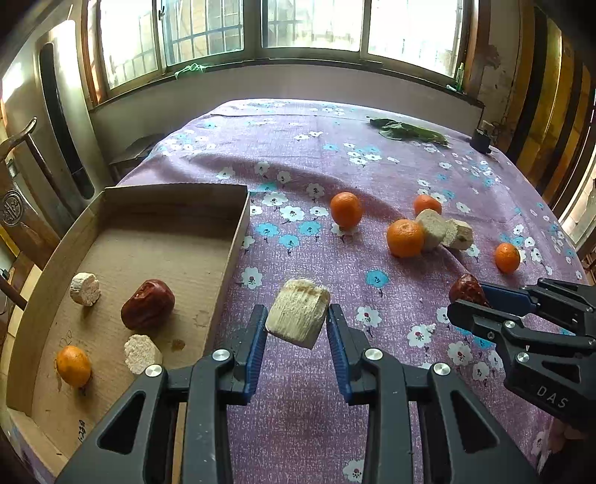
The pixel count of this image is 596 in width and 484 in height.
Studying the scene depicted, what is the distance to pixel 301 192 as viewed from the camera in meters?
0.259

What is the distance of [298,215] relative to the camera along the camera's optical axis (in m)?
0.237

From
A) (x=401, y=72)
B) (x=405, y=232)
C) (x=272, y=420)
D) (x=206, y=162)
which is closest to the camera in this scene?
(x=272, y=420)

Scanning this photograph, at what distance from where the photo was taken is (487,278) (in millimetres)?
183

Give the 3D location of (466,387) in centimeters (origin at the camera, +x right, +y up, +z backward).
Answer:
(5.7, -4.7, -5.1)

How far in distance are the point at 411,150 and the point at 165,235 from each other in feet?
1.385

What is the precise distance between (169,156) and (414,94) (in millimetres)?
1245

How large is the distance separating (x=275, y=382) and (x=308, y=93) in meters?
1.290

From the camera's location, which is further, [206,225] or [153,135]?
[153,135]

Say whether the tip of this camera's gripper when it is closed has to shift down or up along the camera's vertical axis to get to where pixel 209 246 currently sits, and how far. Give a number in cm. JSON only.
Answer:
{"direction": "up", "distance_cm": 3.9}

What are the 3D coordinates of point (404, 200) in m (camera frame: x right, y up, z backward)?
(0.133, 0.064, -0.259)

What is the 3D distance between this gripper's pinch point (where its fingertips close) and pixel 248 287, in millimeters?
65

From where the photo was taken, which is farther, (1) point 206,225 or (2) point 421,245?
(1) point 206,225

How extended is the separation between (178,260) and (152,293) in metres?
0.059

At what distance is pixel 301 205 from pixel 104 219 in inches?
9.98

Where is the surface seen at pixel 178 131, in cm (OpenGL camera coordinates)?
(-24.7, 24.9, -38.4)

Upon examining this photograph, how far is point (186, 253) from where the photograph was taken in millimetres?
196

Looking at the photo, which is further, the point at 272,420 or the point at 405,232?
the point at 405,232

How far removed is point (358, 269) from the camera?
0.629 feet

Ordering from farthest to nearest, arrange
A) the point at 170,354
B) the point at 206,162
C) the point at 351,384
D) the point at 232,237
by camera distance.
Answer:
1. the point at 206,162
2. the point at 232,237
3. the point at 170,354
4. the point at 351,384

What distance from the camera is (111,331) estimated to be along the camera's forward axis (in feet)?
0.449

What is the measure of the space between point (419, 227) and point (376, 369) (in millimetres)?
157

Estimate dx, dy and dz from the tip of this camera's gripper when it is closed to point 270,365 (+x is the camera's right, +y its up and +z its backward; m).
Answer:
(-0.018, -0.043, -0.010)

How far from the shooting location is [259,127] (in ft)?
1.342

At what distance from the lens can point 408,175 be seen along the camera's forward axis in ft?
0.984

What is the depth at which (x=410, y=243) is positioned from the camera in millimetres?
183

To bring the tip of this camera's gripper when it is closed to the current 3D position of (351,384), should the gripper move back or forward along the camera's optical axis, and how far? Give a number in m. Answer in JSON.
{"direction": "back", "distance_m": 0.062}
